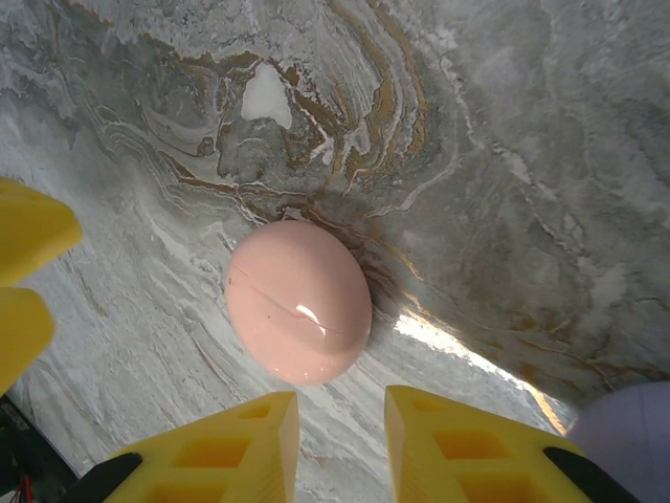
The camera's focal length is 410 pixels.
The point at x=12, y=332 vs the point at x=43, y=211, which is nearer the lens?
The point at x=12, y=332, it seems.
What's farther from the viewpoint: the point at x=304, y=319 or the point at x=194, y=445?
The point at x=304, y=319, it's more distant.
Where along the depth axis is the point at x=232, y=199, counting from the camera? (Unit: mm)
Approximately 145 mm.
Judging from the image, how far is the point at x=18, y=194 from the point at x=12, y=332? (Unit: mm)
Straight line: 65 mm.
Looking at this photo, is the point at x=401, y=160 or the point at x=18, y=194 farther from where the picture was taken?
I think the point at x=18, y=194.
